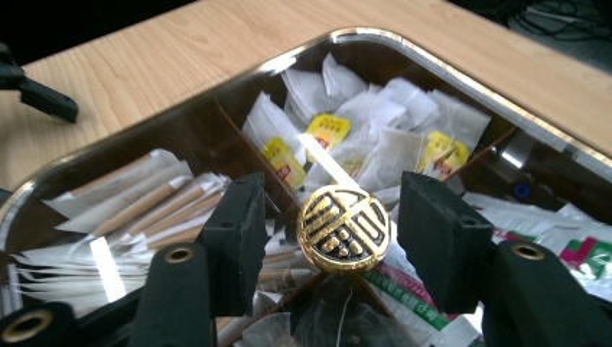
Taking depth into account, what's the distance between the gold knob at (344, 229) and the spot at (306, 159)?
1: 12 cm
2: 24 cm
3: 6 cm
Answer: 3
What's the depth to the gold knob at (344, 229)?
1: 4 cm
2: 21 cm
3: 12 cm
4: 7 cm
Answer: 3
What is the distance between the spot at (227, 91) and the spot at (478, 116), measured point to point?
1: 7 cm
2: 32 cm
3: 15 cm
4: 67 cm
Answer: 3
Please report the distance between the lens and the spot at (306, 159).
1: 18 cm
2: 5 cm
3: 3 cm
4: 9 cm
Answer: 1
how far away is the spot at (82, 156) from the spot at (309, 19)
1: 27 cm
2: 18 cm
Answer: 1
